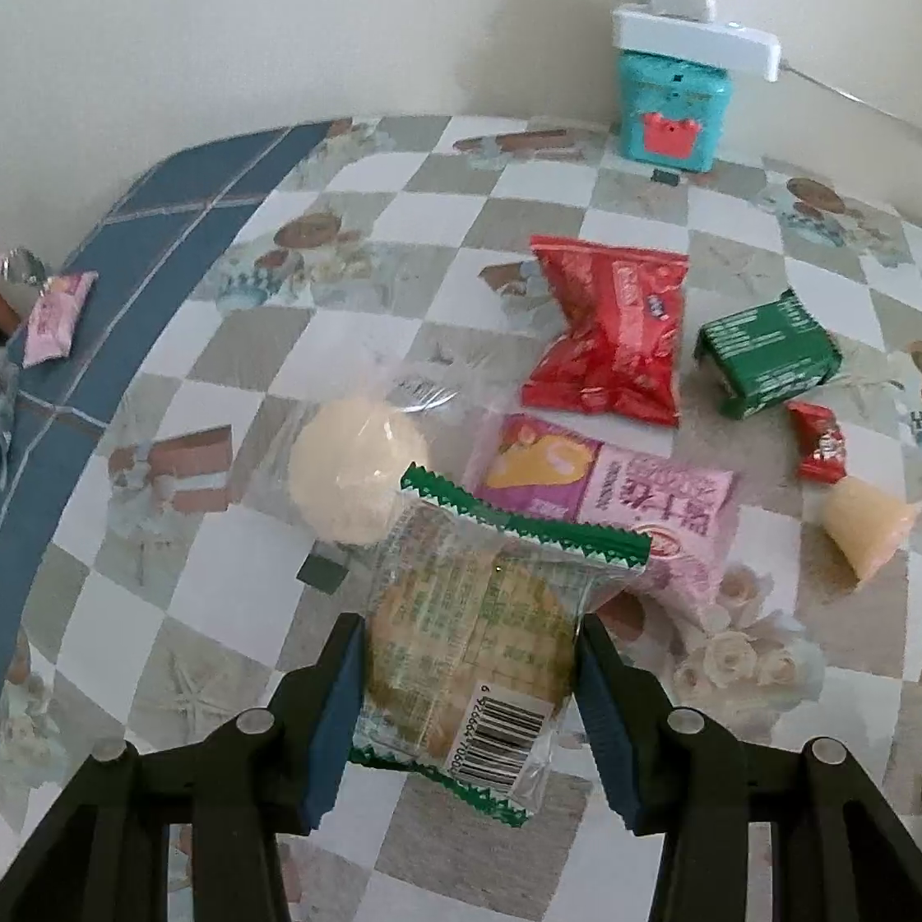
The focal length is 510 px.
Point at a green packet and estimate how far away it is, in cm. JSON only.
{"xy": [477, 601], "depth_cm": 11.3}
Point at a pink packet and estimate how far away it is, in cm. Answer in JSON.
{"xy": [53, 319], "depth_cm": 28.6}
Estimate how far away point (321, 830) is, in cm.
16.0
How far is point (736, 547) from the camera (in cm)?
18.6
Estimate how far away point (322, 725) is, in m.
0.079
